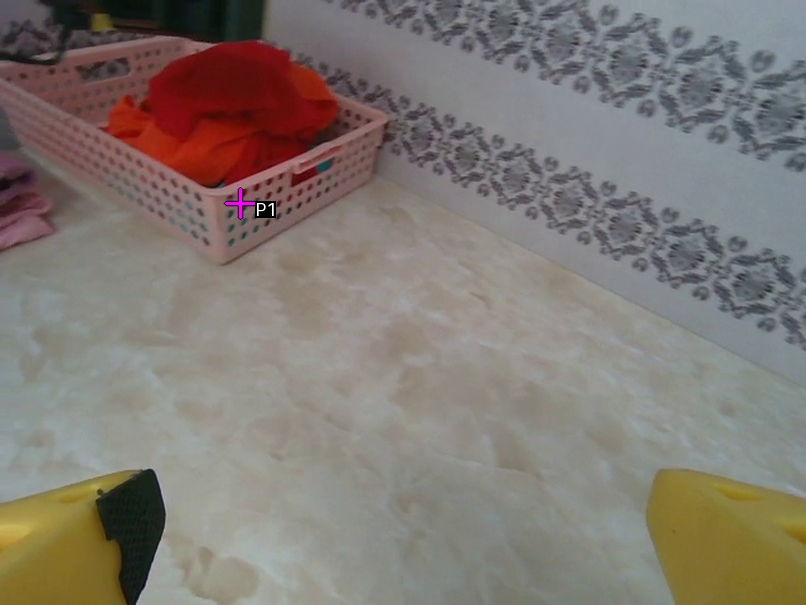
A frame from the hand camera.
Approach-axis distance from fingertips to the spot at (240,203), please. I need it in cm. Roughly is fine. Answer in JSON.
{"estimate_cm": 35}
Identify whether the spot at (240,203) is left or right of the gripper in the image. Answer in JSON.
{"estimate": "left"}
